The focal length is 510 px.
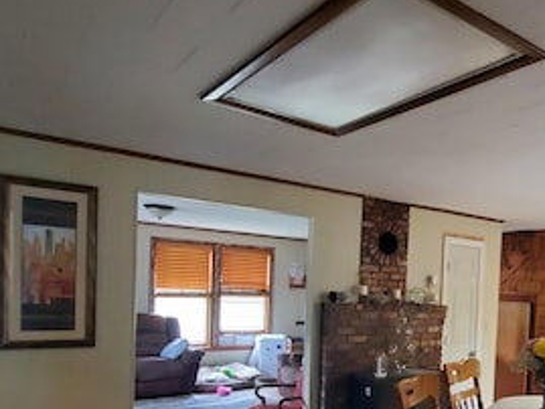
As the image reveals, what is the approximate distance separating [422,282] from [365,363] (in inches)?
41.9

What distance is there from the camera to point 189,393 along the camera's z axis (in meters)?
7.15

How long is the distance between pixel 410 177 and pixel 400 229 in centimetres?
110

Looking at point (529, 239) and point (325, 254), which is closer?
point (325, 254)

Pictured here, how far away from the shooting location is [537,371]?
2270 millimetres

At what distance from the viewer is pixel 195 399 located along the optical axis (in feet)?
22.3

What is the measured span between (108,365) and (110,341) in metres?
0.16

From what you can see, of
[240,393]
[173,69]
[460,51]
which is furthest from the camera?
[240,393]

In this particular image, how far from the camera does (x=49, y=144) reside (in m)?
3.60

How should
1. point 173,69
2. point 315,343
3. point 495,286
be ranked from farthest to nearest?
point 495,286 > point 315,343 > point 173,69

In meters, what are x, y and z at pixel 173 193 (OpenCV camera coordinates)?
(-0.60, -0.03, 3.84)

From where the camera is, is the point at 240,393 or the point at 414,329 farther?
the point at 240,393

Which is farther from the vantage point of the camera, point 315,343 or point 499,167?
point 315,343

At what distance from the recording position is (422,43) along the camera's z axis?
70.4 inches

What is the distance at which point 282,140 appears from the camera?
3.13m

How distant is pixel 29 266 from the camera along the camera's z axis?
346cm

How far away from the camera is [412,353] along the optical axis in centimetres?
447

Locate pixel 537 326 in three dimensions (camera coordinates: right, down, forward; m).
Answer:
(3.28, 1.48, 5.68)

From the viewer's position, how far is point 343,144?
10.1 feet

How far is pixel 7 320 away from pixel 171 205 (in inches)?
118

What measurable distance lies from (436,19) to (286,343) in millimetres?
6745

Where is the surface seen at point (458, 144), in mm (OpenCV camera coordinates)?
(1038, -328, 2802)

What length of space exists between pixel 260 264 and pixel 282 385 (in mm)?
4595
